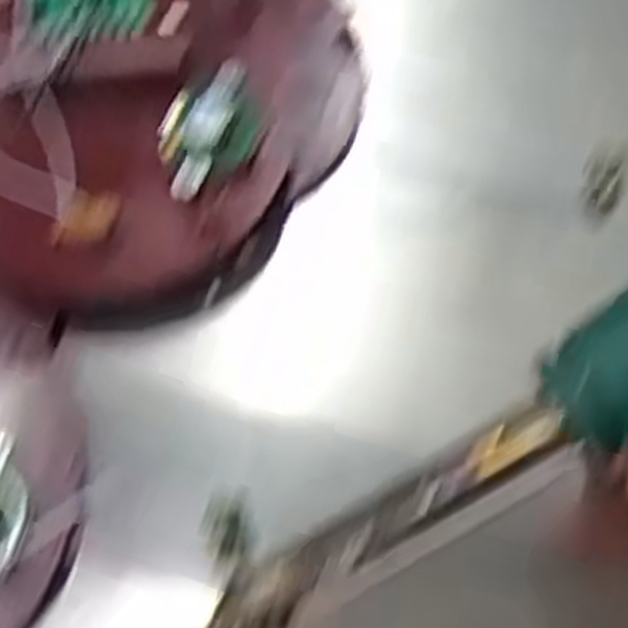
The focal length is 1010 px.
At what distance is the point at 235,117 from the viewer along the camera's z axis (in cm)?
30.4

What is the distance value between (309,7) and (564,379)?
0.636 ft

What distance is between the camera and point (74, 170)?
0.945ft

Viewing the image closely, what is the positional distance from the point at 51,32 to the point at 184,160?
5.6cm

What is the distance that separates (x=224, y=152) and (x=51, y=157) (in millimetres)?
50

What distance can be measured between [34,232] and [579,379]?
0.533 ft

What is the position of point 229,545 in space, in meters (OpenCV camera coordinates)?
(-0.024, 0.066, 0.286)

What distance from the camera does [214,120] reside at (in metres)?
0.300

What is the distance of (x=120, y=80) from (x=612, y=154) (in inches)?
6.19

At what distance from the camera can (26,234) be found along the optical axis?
0.953 feet

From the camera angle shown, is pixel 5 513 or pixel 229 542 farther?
pixel 229 542

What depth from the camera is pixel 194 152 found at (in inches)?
11.72

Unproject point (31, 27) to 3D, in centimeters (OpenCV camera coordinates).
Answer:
(-8.4, -8.5, 29.8)

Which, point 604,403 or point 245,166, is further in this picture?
point 245,166

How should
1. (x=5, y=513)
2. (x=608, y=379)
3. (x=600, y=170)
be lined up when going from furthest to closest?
(x=600, y=170)
(x=5, y=513)
(x=608, y=379)

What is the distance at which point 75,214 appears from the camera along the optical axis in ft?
0.935

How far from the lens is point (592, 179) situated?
0.338 m

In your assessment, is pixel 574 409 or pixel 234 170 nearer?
pixel 574 409

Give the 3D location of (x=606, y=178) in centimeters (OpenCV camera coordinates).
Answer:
(9.5, -4.4, 33.5)

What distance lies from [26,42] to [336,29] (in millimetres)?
110

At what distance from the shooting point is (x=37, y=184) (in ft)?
0.937

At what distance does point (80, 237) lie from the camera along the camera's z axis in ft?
0.942

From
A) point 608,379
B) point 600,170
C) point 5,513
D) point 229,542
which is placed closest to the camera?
point 608,379
